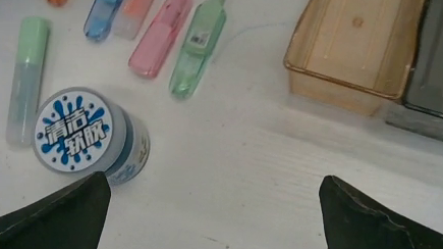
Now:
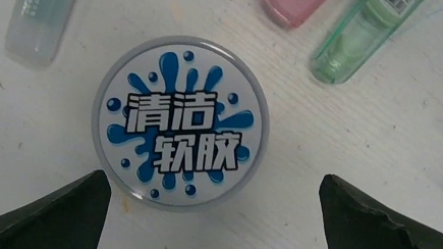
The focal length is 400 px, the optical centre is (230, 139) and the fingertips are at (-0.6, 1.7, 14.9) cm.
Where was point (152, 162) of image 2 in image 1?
[66, 153]
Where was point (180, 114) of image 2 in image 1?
[71, 125]
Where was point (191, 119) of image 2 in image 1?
[76, 125]
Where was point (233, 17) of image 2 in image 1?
[122, 85]
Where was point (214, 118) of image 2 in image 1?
[86, 119]
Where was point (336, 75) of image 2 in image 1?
[185, 91]
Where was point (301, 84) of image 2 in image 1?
[170, 105]
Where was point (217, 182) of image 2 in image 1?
[99, 147]
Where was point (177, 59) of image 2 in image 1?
[60, 102]
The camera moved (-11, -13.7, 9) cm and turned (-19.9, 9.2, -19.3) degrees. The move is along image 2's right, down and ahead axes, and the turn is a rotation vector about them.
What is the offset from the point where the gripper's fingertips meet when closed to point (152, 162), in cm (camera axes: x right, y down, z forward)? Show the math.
In image 1: (66, 153)
Lens distortion: small
Corrected for the turn = (66, 153) rotated by (19.9, -9.2, 19.3) degrees = (0, -72)
Disparity in y = -72 - 162 = -234 px
Pixels from centre = -72 - 139 = -211 px
Depth = (focal length * move down - pixels from centre * move ahead) / disparity = (400 * (-13.7) - (-211) * 9) / (-234) = (-5480 - (-1899)) / (-234) = -3581 / (-234) = 15.3 cm
Right of the camera = (x - centre x) * depth / focal length = (152 - 230) * 15.3 / 400 = -3.0 cm
Down from the camera = (y - centre y) * depth / focal length = (162 - 139) * 15.3 / 400 = 0.9 cm
Offset = (right, down, depth) - fingertips = (-3.0, 0.9, 15.3) - (-0.6, 1.7, 14.9) = (-2.4, -0.8, 0.4) cm
Between the fingers? maybe
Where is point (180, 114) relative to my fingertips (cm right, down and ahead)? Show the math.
In image 1: (71, 125)
Lens distortion: small
Corrected for the turn = (71, 125) rotated by (19.9, -9.2, 19.3) degrees = (12, -104)
Disparity in y = -104 - 114 = -218 px
Pixels from centre = -104 - 139 = -243 px
Depth = (focal length * move down - pixels from centre * move ahead) / disparity = (400 * (-13.7) - (-243) * 9) / (-218) = (-5480 - (-2187)) / (-218) = -3293 / (-218) = 15.1 cm
Right of the camera = (x - centre x) * depth / focal length = (180 - 230) * 15.1 / 400 = -1.9 cm
Down from the camera = (y - centre y) * depth / focal length = (114 - 139) * 15.1 / 400 = -0.9 cm
Offset = (right, down, depth) - fingertips = (-1.9, -0.9, 15.1) - (-0.6, 1.7, 14.9) = (-1.3, -2.6, 0.2) cm
Between the fingers? no
